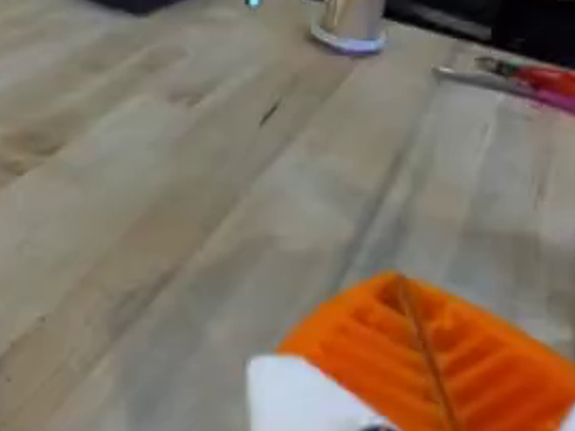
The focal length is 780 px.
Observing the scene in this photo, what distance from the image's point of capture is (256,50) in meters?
0.800

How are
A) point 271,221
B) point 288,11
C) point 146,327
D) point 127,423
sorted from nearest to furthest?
1. point 127,423
2. point 146,327
3. point 271,221
4. point 288,11

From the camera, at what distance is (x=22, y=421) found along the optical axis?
34.6 cm

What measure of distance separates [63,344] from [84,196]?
0.147m

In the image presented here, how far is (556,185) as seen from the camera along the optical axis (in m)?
0.662

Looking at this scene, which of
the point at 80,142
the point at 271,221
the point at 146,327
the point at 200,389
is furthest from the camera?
the point at 80,142

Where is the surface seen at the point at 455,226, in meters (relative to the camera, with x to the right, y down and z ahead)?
(0.120, 0.008, 0.577)

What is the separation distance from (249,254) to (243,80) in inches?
11.01

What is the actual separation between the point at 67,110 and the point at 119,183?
0.370ft

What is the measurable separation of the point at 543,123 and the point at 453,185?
0.188m

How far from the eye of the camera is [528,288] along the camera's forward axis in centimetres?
52.5

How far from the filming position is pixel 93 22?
2.564 feet

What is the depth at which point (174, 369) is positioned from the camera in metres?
0.394

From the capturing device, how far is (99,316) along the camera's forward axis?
1.368ft

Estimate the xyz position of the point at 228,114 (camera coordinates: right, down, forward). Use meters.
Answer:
(-0.051, -0.085, 0.663)

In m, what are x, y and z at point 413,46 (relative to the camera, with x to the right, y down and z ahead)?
(0.137, -0.187, 0.897)

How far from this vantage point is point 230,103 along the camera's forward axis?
680mm

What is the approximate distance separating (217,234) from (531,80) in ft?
1.545

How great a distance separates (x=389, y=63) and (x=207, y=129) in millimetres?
281

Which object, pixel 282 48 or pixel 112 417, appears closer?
pixel 112 417

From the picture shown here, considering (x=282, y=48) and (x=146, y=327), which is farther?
(x=282, y=48)

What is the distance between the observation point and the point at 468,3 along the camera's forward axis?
165.2 centimetres
